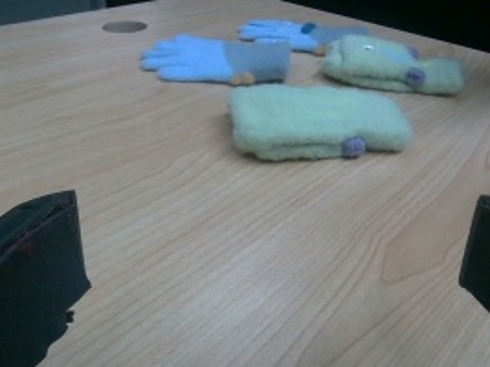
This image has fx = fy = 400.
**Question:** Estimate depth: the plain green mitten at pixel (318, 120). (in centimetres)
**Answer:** approx. 23.9 centimetres

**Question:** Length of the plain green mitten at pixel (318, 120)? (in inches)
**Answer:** approx. 4.2 inches

